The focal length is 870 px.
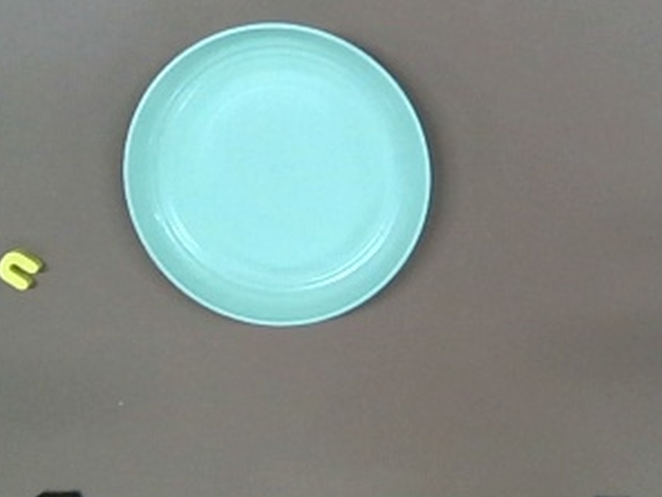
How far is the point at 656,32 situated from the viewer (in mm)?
542

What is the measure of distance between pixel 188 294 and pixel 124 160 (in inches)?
3.89

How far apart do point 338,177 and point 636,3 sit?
0.740 feet

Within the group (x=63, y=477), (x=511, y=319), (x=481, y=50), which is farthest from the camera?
(x=63, y=477)

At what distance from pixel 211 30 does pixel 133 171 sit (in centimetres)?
10.5

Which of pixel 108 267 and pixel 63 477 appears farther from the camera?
pixel 63 477

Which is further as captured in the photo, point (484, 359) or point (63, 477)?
point (63, 477)

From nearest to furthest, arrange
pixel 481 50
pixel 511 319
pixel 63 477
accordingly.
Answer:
pixel 481 50
pixel 511 319
pixel 63 477

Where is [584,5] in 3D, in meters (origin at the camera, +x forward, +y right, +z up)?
(0.542, 0.164, 0.157)

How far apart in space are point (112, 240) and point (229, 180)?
0.308ft

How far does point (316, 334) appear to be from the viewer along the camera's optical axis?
614 mm

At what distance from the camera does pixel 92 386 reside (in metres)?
0.638

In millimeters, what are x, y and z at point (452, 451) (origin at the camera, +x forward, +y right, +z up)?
(629, 89, -146)

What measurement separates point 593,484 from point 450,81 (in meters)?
0.311

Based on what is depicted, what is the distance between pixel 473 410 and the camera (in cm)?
62.0

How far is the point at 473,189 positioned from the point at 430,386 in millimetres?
145

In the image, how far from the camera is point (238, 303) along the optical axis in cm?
59.8

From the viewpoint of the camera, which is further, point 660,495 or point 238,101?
point 660,495

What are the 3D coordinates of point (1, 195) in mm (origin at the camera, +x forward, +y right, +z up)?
(608, -224, 37)

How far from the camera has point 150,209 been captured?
1.921ft

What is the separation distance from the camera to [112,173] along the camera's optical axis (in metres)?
0.597

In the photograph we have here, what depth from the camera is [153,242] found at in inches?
23.11

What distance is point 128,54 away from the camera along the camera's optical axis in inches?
22.67
